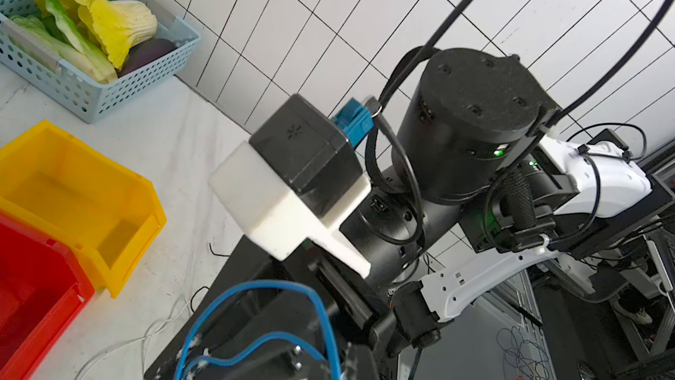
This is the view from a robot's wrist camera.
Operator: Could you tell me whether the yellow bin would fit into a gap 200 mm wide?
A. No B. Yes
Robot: B
